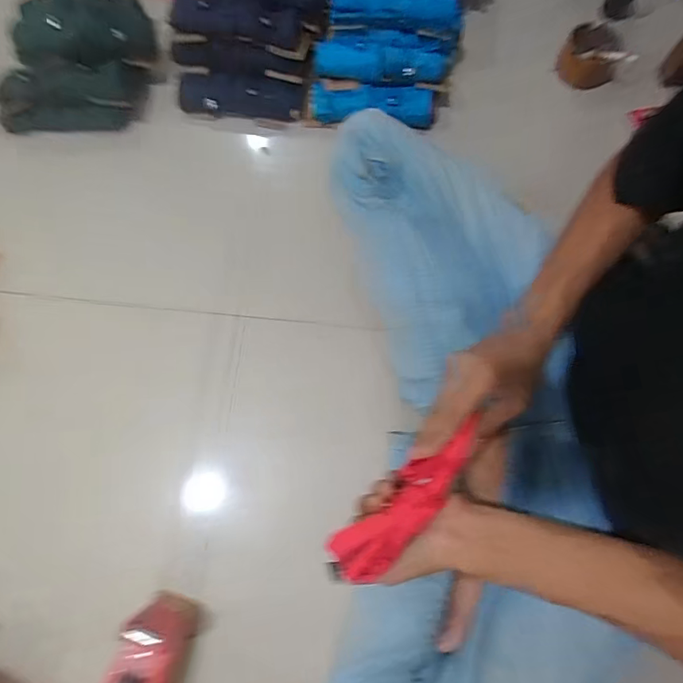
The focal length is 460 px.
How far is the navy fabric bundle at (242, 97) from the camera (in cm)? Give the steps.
Opposite edges: (178, 91), (304, 102)
True span ≈ 18.9 cm
Span in the image = √((304 − 178)² + (102 − 91)²) = 126 px
Depth = focal length × true span / span in the image = 460 × 18.9 / 126 = 69.0 cm
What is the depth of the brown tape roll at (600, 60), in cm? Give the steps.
Opposite edges: (561, 81), (616, 33)
True span ≈ 11.7 cm
Span in the image = √((616 − 561)² + (81 − 33)²) = 73 px
Depth = focal length × true span / span in the image = 460 × 11.7 / 73 = 73.7 cm
